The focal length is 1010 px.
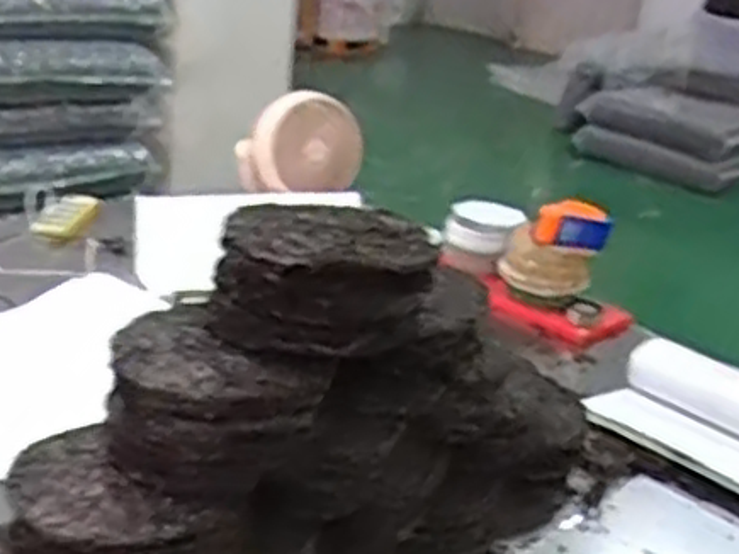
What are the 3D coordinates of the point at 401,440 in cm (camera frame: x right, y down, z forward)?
(3.4, 17.3, 106.9)

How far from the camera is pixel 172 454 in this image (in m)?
0.88

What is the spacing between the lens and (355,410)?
0.99 m

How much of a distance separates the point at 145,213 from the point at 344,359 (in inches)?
44.87

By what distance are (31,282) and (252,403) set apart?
1164 mm

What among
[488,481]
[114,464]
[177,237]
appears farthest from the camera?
[177,237]

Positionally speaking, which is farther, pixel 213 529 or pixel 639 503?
pixel 639 503

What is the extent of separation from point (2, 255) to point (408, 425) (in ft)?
3.63

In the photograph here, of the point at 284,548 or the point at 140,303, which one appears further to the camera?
the point at 140,303

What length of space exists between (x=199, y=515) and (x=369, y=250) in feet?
0.96

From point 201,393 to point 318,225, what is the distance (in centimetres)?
22.5

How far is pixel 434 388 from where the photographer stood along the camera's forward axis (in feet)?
3.49

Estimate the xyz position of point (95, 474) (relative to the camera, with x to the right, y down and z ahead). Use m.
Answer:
(-0.244, 0.177, 0.895)

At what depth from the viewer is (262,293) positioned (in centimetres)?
91.5

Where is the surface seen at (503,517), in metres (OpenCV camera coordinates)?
(0.173, 0.310, 1.315)

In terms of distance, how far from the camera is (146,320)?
38.56 inches

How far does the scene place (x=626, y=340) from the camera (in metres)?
1.94

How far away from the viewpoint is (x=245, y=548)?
88.5 cm

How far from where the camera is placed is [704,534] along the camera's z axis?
1.40m

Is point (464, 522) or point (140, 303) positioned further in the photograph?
point (140, 303)

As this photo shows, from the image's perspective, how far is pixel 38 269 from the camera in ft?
6.22

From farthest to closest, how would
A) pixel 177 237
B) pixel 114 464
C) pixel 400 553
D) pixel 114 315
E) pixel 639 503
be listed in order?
1. pixel 177 237
2. pixel 114 315
3. pixel 639 503
4. pixel 400 553
5. pixel 114 464

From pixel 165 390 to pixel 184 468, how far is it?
0.07 metres
